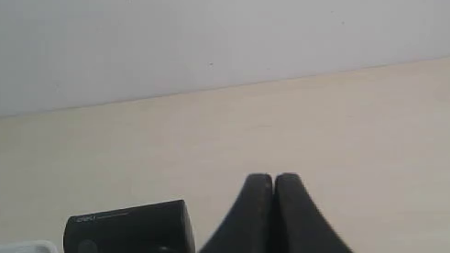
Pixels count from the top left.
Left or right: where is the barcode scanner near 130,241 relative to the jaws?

Confirmed: left.

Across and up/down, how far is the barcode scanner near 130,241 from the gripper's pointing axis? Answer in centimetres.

It's 10.8 cm left and 17.2 cm down.

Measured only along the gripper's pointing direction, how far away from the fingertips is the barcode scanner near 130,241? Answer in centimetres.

19.2 cm forward.

